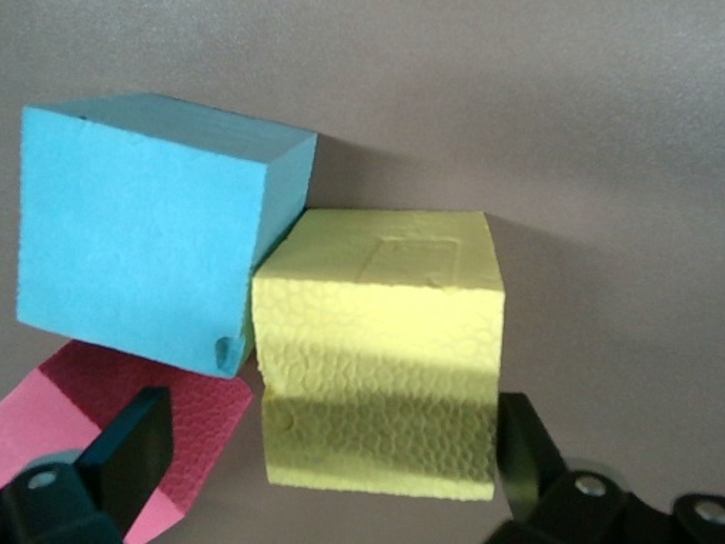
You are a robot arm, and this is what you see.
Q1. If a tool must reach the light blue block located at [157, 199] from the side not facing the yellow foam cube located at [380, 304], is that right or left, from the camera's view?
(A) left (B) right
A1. (A) left

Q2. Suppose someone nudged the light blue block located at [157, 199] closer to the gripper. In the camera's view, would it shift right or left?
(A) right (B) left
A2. (A) right

